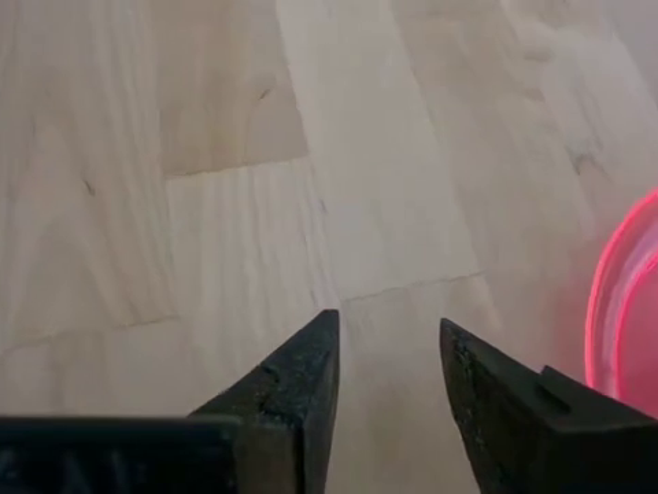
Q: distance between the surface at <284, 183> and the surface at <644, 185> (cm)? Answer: 12.9 centimeters
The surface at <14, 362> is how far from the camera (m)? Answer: 0.121 meters
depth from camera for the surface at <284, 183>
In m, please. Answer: 0.146 meters
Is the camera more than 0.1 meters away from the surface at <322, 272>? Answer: yes
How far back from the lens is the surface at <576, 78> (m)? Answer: 0.172 meters
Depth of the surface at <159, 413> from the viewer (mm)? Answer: 119 millimeters
